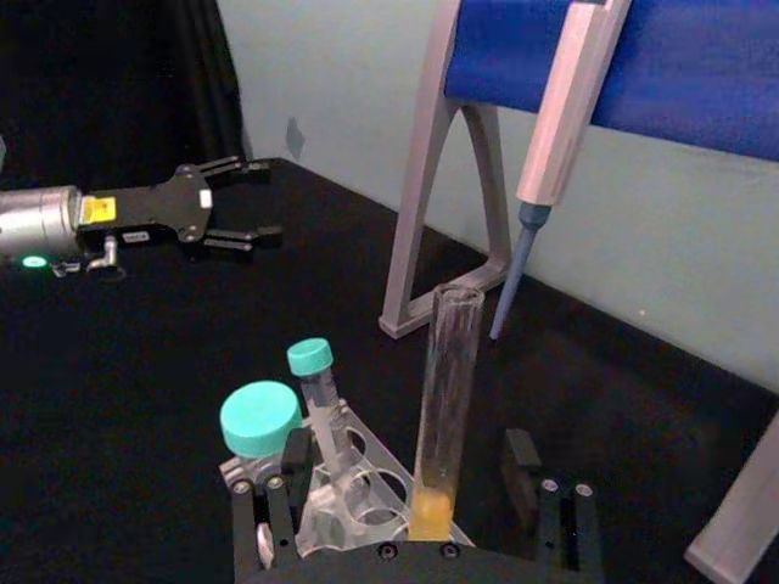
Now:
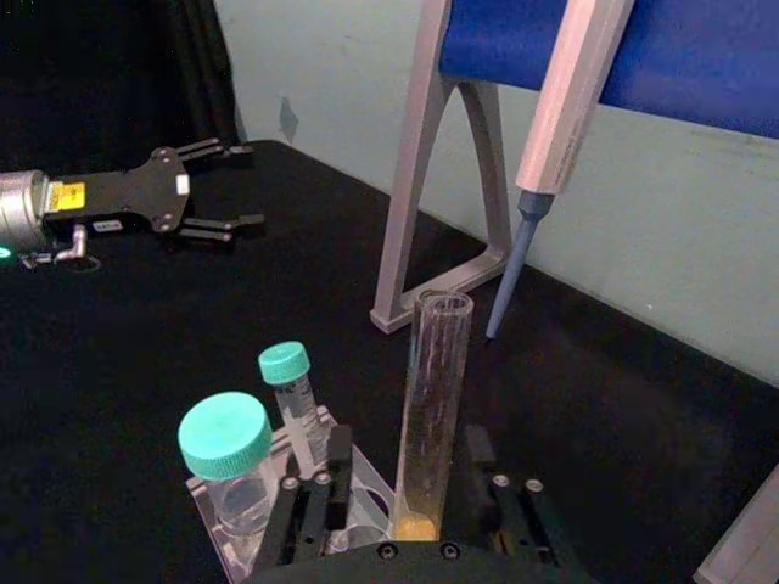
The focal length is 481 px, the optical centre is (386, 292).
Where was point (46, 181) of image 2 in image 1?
[80, 196]
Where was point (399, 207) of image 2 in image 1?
[407, 220]
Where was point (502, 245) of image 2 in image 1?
[502, 255]
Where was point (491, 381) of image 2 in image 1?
[495, 382]
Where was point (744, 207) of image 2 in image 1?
[726, 218]
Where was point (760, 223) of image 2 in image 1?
[741, 232]
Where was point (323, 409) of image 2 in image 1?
[343, 401]
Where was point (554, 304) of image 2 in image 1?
[553, 311]
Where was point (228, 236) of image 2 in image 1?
[248, 246]
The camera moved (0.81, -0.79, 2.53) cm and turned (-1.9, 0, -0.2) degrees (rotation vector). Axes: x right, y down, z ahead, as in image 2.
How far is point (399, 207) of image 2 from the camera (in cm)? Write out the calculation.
In image 1: (407, 220)
Lens distortion: small
Corrected for the turn = (407, 220) rotated by (1.9, 0, 0.2) degrees = (407, 204)
Shift in x = 407 − 399 = 8 px, too small to triangulate
Depth by eye ≈ 36.5 cm
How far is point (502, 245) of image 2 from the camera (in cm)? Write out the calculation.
In image 1: (502, 255)
Lens distortion: small
Corrected for the turn = (502, 255) rotated by (1.9, 0, 0.2) degrees = (503, 239)
Shift in y = 239 − 245 = -6 px, too small to triangulate
Depth by eye ≈ 46.5 cm
